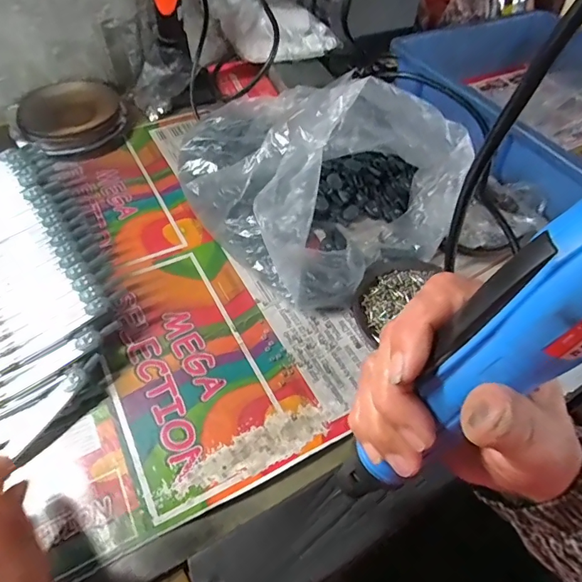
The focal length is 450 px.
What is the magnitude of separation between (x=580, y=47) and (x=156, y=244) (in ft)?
2.196

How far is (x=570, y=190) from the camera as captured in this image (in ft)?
1.466

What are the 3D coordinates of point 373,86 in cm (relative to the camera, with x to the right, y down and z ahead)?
(6.9, -17.2, 37.7)

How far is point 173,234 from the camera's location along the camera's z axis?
0.455 meters

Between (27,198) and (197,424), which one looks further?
(27,198)

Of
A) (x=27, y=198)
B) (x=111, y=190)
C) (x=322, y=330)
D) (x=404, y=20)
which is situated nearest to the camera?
(x=322, y=330)

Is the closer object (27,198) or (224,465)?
(224,465)

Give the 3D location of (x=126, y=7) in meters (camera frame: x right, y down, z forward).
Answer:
(-0.210, -0.362, 0.572)

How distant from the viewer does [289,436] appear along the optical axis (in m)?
0.324

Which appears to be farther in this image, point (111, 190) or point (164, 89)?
point (164, 89)

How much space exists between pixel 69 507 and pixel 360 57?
705 millimetres

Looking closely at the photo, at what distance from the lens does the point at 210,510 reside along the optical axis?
0.290m

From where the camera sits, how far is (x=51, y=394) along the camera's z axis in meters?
0.330

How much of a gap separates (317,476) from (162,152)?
1.373 ft

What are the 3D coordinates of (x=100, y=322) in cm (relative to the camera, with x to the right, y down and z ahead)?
(-14.8, 2.4, 35.0)

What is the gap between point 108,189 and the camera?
49.7 centimetres

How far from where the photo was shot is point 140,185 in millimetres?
502

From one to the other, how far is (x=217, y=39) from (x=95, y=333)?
0.515m

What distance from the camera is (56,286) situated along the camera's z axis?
14.58 inches

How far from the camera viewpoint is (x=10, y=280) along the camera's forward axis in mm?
375

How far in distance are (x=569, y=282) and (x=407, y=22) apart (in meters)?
0.733

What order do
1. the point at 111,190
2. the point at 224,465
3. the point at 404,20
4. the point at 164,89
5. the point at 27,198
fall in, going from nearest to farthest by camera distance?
the point at 224,465, the point at 27,198, the point at 111,190, the point at 164,89, the point at 404,20

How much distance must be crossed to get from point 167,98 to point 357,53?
0.308 metres
